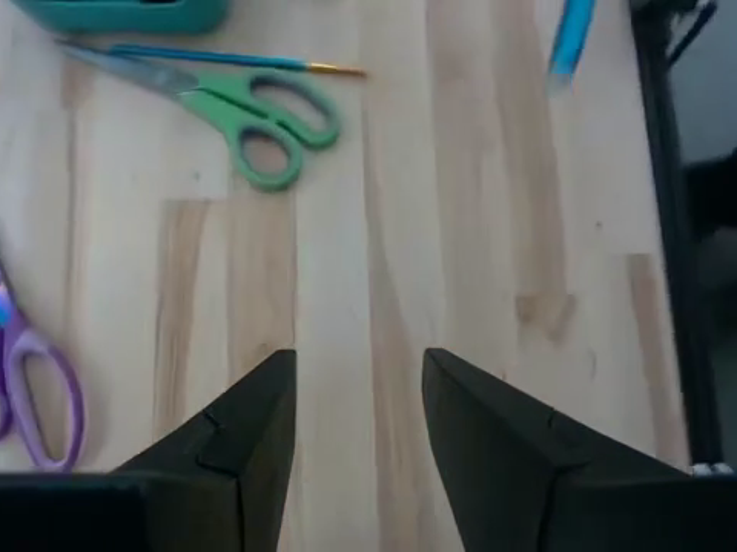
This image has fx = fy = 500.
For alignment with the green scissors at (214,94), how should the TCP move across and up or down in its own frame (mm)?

The sideways and vertical offset from the gripper's axis to the green scissors at (214,94) is 77 mm to the left and 59 mm up.

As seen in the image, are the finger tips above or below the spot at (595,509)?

The finger tips appear above the spot at (595,509) in the image.

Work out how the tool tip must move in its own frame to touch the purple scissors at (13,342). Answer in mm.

It's 189 mm to the left, 78 mm down and 163 mm forward.

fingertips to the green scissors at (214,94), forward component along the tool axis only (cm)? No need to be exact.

24 cm along the approach axis.

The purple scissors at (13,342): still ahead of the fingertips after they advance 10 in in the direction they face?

No

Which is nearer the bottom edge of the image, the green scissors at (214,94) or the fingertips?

The fingertips are nearer the bottom of the image than the green scissors at (214,94).

